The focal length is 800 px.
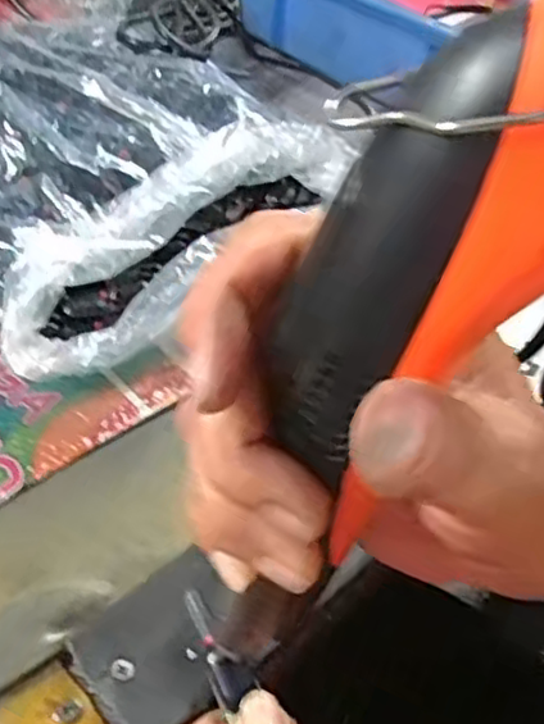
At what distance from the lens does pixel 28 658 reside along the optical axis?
289 millimetres

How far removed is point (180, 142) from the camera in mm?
469

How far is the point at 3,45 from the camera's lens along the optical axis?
0.486m

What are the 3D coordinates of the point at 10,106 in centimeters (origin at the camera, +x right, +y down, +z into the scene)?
(-15.0, -14.6, 44.0)

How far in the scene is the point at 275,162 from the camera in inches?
18.38

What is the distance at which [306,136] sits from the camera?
463 millimetres

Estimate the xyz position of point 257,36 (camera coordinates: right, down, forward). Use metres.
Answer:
(-0.014, -0.276, 0.660)

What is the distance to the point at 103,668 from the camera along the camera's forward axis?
28.1 cm

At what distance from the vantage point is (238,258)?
16.5 cm

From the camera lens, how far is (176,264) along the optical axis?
40.2 cm

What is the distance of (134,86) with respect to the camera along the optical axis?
1.646 feet
